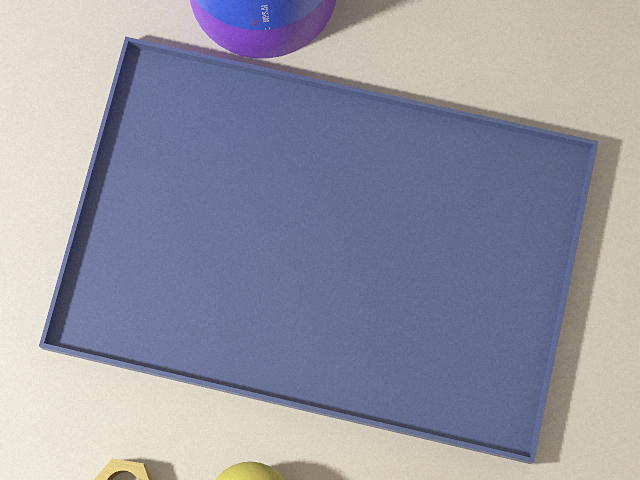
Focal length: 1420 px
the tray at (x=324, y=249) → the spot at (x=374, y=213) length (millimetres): 30
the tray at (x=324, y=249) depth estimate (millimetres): 696
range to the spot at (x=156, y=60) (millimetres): 717
